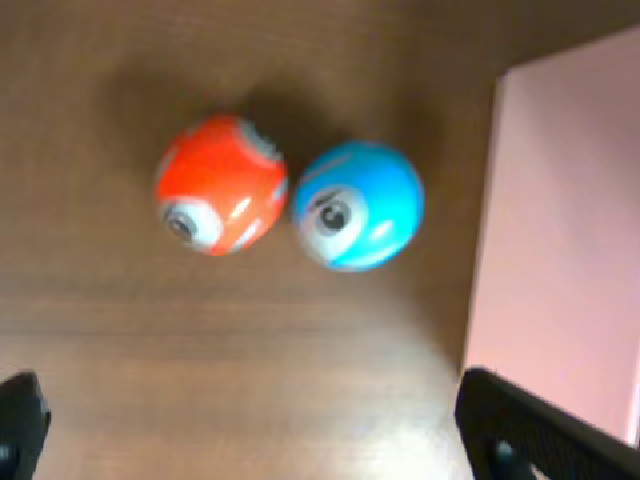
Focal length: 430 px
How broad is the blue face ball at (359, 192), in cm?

approximately 6.0 cm

